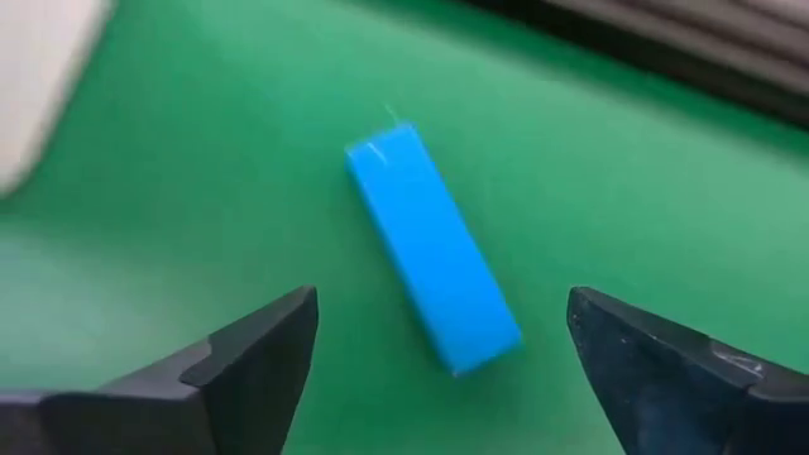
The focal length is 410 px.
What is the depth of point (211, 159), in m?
0.132
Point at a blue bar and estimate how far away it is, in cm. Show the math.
Position in the image: (431, 263)
Opposite edges: (376, 135), (487, 360)
Size in the image = sqrt((487 - 376)^2 + (360 - 135)^2) = 251 px
Physical size: about 7.2 cm
Distance = focal length * physical size / size in the image = 410 * 7.2 / 251 = 11.8 cm
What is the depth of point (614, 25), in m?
0.144
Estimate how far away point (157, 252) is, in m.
0.125
